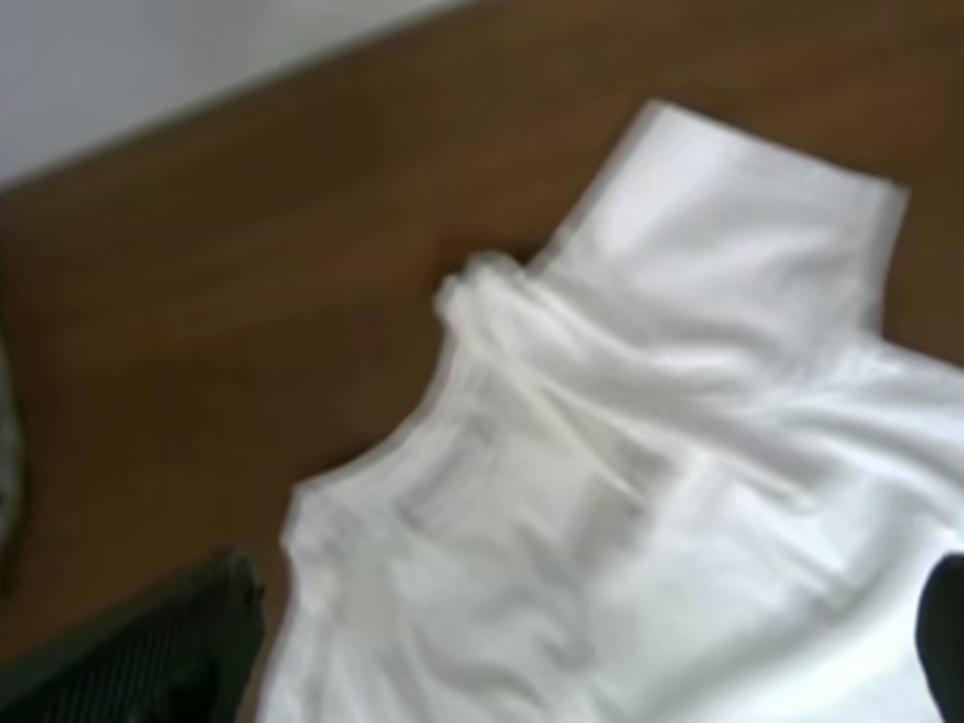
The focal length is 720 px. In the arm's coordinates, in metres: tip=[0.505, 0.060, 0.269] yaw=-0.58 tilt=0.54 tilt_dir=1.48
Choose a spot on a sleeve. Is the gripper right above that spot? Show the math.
Sleeve: at (738, 240)
Spot straight below the gripper: (742, 417)
Error right in the image ≈ -0.002 m
Error up in the image ≈ 0.091 m
Image right, in the arm's axes = (cos(yaw), sin(yaw)) = (cos(-0.58), sin(-0.58)) = (0.836, -0.548)
Image up, in the arm's axes = (-sin(yaw), cos(yaw)) = (0.548, 0.836)
Move = error right · image right + error up · image up = -0.002 · (0.836, -0.548) + 0.091 · (0.548, 0.836) = (0.048, 0.077) m
Target = tip + move = (0.505, 0.060) + (0.048, 0.077) = (0.553, 0.137) m
Length of the move = √(0.048² + 0.077²) = 0.091 m
Lined up (within 0.02 m)? 0.091 ≥ 0.02, so no
